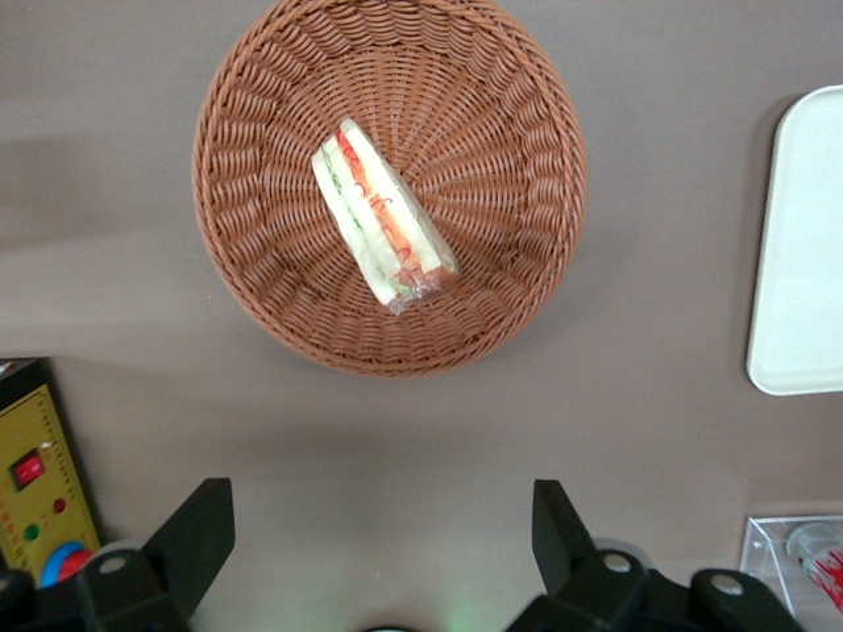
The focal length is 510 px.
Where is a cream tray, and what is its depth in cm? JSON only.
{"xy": [802, 250], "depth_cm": 43.9}
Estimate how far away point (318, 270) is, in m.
0.44
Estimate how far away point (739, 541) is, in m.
0.55
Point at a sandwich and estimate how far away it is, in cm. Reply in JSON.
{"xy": [378, 217], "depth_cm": 34.4}
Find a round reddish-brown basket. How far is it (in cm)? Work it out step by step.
Position in the image: (513, 146)
Endpoints: (194, 188), (585, 188)
Size in the image = 585 − 194 = 391 px
Actual size ≈ 29.1 cm
Distance = focal length × actual size ÷ size in the image = 510 × 29.1 ÷ 391 = 38.0 cm
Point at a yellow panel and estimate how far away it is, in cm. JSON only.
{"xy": [40, 487], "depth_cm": 47.1}
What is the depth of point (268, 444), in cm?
52.0
